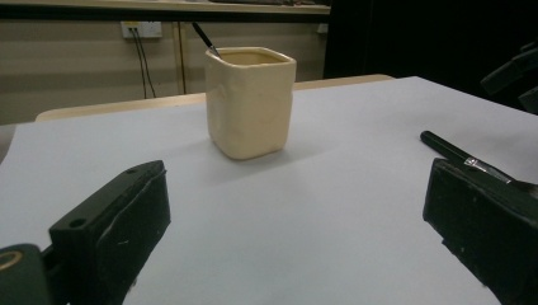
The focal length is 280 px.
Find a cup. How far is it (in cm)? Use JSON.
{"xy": [251, 75], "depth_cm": 26.2}
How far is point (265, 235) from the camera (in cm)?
22.6
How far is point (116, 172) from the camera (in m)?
0.283
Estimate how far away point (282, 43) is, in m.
1.700
